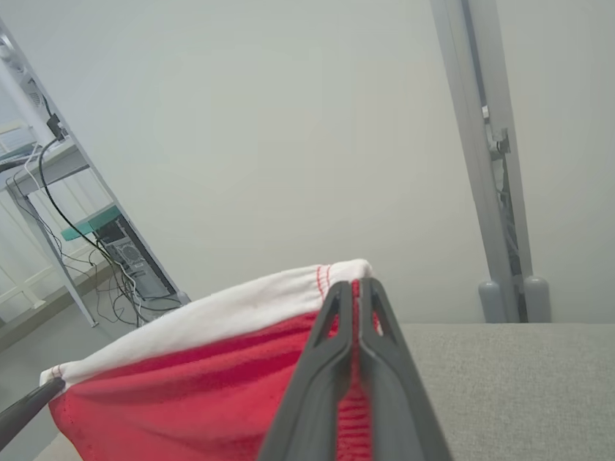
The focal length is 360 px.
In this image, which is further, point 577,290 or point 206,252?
point 206,252

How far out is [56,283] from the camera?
223.3 centimetres

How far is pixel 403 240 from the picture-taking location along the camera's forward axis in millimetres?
684

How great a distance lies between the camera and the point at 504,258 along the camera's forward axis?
0.60m

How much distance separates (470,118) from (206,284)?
88.0 centimetres

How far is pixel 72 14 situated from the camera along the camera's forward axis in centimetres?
79.7

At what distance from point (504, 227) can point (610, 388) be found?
364 mm

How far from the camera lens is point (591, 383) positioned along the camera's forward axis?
0.868 feet

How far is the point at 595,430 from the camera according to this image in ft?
0.76

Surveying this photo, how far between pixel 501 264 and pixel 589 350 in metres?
0.33

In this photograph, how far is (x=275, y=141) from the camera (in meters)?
0.71

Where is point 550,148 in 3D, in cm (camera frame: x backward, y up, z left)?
(-47.6, 11.8, -34.5)

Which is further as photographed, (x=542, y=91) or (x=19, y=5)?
(x=19, y=5)

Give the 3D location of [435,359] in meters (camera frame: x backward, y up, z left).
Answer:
(-0.358, -0.132, -0.131)

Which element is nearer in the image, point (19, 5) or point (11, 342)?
point (19, 5)

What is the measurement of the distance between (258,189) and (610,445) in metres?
0.71

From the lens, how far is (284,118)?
0.68 m
